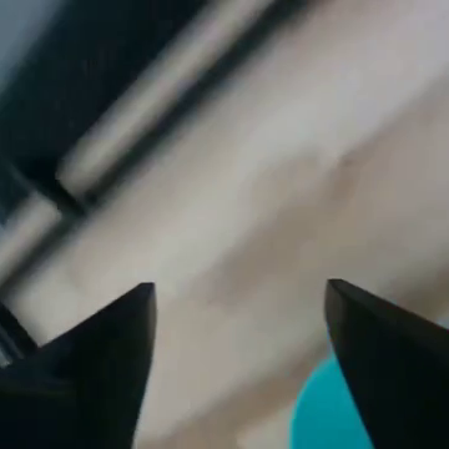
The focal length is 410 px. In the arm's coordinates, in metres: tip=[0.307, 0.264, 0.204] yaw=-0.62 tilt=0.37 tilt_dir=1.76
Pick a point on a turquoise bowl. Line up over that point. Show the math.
Turquoise bowl: at (334, 404)
Where the gripper would land: (288, 227)
Error right in the image ≈ 0.036 m
Error up in the image ≈ -0.119 m
Image right, in the arm's axes = (cos(yaw), sin(yaw)) = (cos(-0.62), sin(-0.62)) = (0.814, -0.581)
Image up, in the arm's axes = (-sin(yaw), cos(yaw)) = (0.581, 0.814)
Move = error right × image right + error up × image up = 0.036 × (0.814, -0.581) + (-0.119) × (0.581, 0.814) = (-0.040, -0.118) m
Goal = tip + move = (0.307, 0.264) + (-0.040, -0.118) = (0.267, 0.146) m
Length of the move = √((-0.040)² + (-0.118)²) = 0.125 m
Already lined up (within 0.02 m)? 0.125 ≥ 0.02, so no
